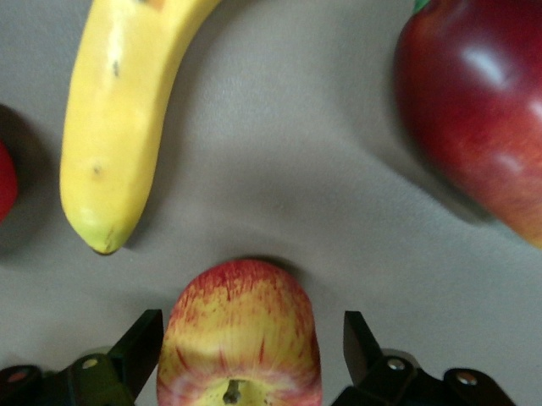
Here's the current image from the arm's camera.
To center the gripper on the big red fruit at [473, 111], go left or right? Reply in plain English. Right!
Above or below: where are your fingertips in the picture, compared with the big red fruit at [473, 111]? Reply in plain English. The fingertips appear below the big red fruit at [473, 111] in the picture.
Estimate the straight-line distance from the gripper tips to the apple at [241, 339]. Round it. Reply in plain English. roughly 2 inches
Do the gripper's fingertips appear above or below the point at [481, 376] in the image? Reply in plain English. The gripper's fingertips appear above the point at [481, 376] in the image.
